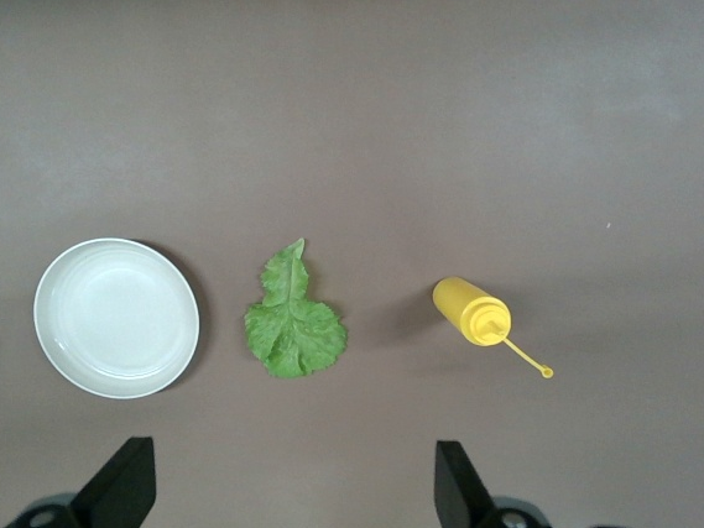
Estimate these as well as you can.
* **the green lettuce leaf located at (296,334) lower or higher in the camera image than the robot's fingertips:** higher
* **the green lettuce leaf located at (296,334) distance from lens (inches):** 22.8
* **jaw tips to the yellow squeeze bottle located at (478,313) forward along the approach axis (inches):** 10.8
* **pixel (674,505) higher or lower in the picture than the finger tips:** lower
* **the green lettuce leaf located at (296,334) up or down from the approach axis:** down
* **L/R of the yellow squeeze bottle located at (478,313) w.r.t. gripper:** right
